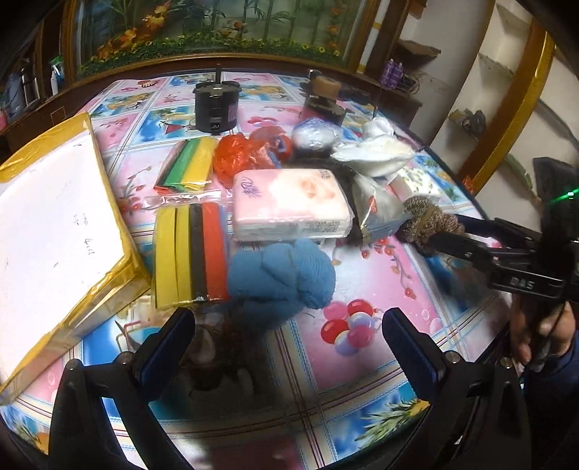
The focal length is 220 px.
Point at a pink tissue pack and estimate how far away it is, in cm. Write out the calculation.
Position in the image: (290, 203)
Edges: (233, 205), (347, 203)
Apparent size = sqrt((347 - 233)^2 + (205 - 203)^2) = 114 px
Actual size ≈ 7.5 cm
Depth = focal length * actual size / apparent size = 220 * 7.5 / 114 = 14.5 cm
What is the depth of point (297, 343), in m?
0.130
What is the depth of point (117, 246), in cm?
9.8
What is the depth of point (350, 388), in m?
0.116
